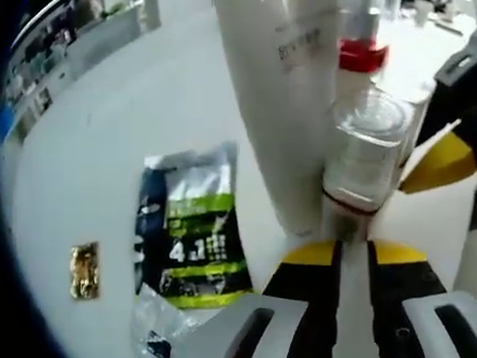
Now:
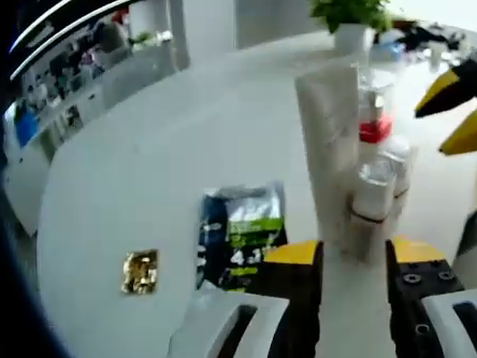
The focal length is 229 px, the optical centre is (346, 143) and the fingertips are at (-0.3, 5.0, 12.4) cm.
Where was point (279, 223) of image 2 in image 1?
[229, 201]
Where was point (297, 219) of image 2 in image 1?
[251, 195]
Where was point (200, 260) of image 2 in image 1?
[137, 255]
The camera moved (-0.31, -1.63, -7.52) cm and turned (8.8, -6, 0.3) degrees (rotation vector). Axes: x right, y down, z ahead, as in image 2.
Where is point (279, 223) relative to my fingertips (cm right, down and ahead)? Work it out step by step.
Same point in image 1: (229, 201)
Lens distortion: too large to triangulate
Estimated depth ≈ 24.6 cm
Right of the camera ≈ -7.7 cm
Down from the camera ≈ 9.2 cm
Offset = (right, down, depth) - fingertips = (-7.7, 9.2, 24.6) - (-0.3, 5.0, 12.4) = (-7.4, 4.2, 12.2) cm
Is that point where the fingertips would close? no
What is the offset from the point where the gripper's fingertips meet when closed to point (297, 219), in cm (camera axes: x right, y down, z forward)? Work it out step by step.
Same point in image 1: (251, 195)
Lens distortion: too large to triangulate
Estimated depth ≈ 25.4 cm
Right of the camera ≈ -5.8 cm
Down from the camera ≈ 9.0 cm
Offset = (right, down, depth) - fingertips = (-5.8, 9.0, 25.4) - (-0.3, 5.0, 12.4) = (-5.5, 4.0, 13.0) cm
Is that point where the fingertips would close? no
